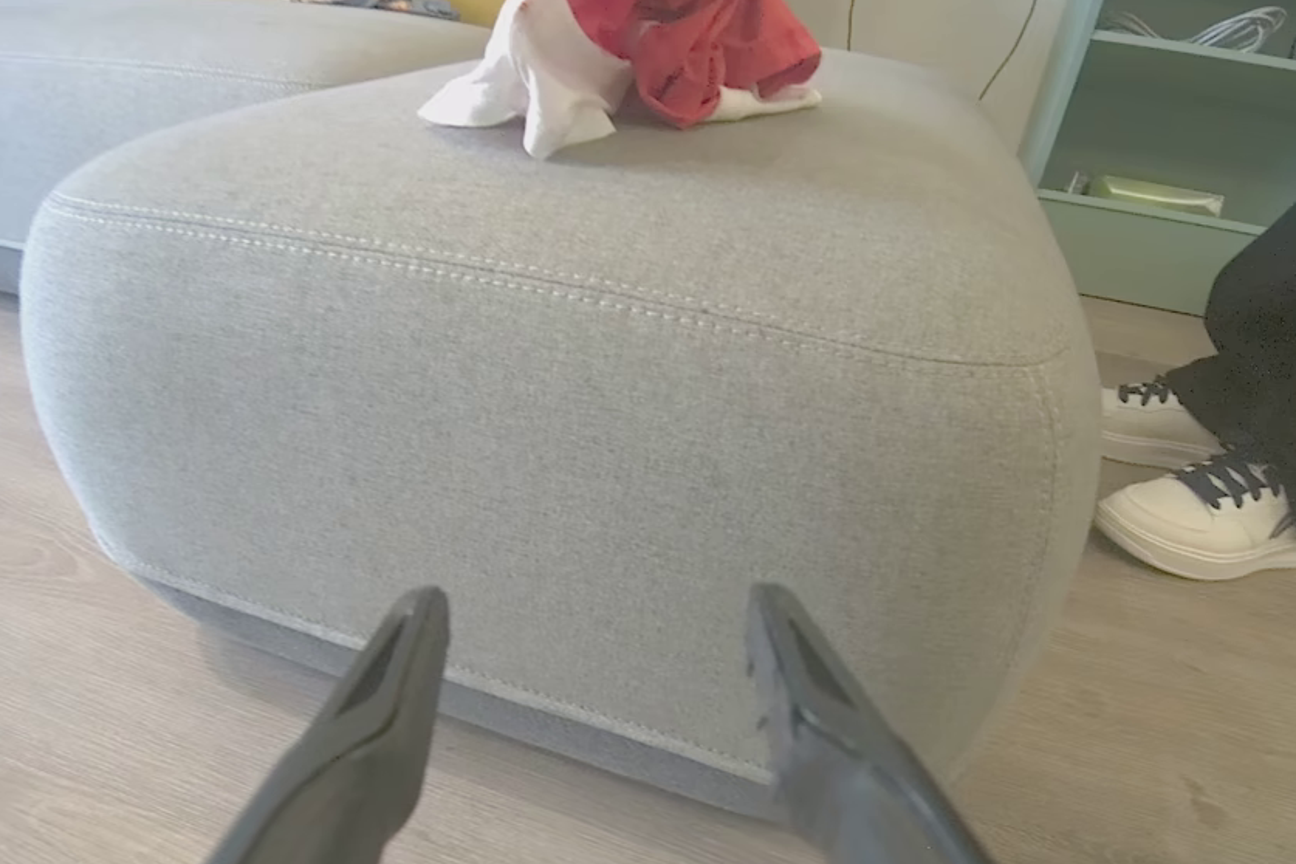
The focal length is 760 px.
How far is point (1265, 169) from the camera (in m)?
1.357
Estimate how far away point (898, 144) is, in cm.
42.7
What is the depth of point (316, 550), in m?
0.403
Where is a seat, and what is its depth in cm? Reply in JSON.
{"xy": [562, 372], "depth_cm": 31.0}
